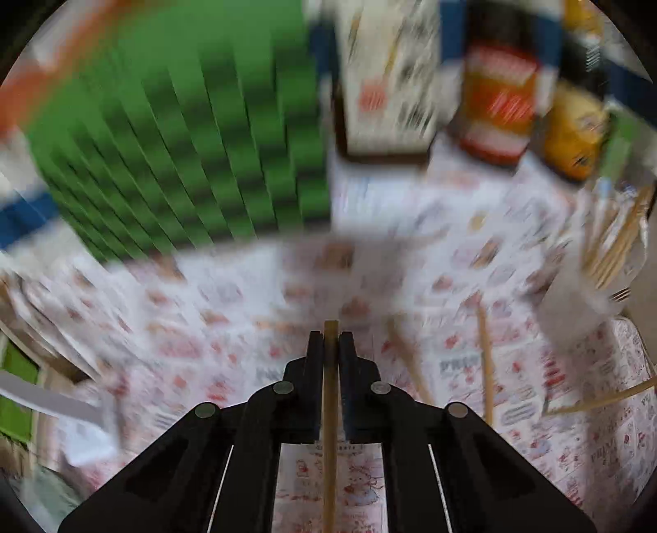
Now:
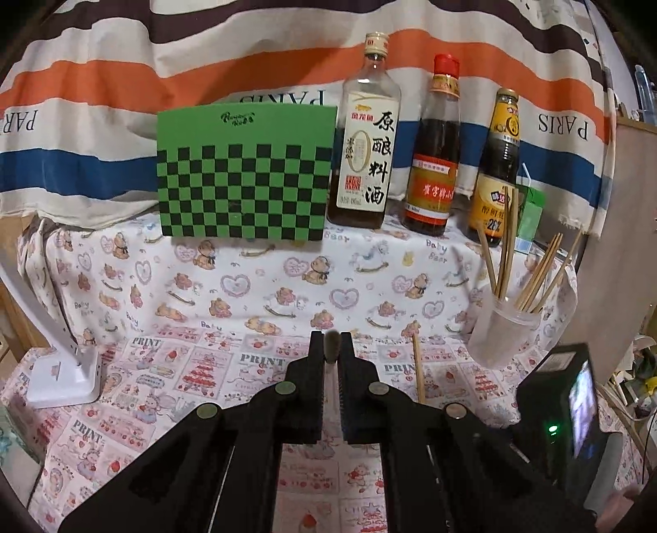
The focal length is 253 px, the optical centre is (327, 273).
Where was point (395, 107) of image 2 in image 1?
out of view
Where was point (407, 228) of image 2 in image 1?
[466, 162]
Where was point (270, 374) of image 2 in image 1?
hidden
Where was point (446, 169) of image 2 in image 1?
[524, 74]
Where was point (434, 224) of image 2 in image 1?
[503, 157]
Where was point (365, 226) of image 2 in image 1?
[403, 168]
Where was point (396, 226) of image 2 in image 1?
[449, 161]
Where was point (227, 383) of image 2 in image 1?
hidden
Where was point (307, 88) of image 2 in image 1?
out of view
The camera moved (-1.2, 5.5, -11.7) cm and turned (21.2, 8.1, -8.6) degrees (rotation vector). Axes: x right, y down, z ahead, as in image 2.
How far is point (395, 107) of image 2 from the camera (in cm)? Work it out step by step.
In image 1: out of view, so can't triangulate
Depth: about 23.1 cm
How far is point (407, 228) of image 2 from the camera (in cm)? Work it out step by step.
In image 1: (466, 162)
Lens distortion: too large to triangulate
Depth: about 32.1 cm
